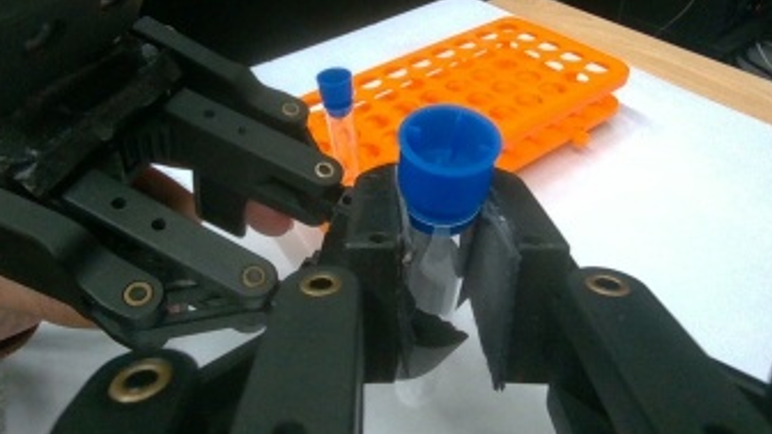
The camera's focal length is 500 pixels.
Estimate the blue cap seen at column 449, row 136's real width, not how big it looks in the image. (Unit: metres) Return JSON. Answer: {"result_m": 0.015}
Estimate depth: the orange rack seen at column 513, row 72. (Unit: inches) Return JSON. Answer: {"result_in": 13.9}
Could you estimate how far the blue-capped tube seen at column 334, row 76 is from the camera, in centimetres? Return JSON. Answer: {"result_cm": 23.1}
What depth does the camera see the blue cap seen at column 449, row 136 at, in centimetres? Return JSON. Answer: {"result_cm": 8.4}
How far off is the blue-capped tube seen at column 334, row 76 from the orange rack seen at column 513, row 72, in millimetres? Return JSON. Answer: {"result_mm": 171}
